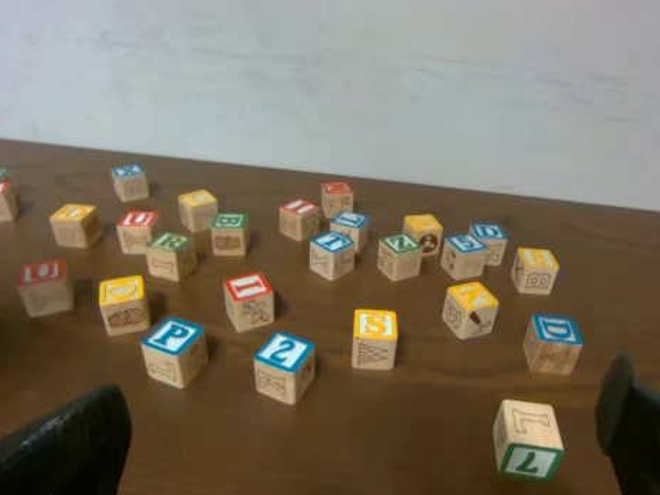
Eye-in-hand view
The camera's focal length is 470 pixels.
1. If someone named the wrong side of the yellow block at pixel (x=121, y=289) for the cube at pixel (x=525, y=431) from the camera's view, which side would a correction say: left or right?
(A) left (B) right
B
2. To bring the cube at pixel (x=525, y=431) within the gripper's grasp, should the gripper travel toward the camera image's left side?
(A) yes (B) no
B
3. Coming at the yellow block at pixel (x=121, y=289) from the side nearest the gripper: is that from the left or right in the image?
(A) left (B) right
B
